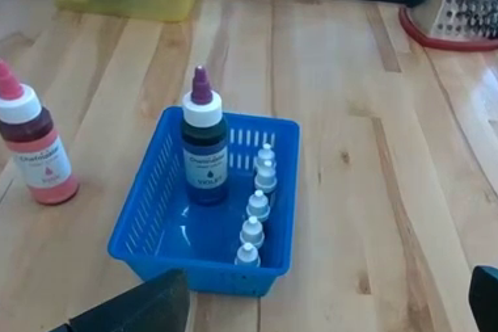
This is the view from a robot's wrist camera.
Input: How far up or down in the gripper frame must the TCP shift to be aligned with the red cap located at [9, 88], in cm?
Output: Up 3.9 cm
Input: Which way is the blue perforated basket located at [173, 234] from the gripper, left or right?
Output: Left
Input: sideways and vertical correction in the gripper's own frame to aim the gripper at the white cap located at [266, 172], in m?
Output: Left 0.038 m; down 0.028 m
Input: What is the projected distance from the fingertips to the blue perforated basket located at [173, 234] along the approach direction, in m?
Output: 0.220 m
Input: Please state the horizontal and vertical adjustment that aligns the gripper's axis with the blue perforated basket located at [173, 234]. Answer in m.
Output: Left 0.112 m; down 0.075 m
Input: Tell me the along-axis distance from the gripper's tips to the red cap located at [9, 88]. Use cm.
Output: 19.3 cm
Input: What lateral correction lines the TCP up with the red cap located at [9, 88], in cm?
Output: Left 20.1 cm
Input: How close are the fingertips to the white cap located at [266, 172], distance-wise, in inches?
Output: 9.4 in
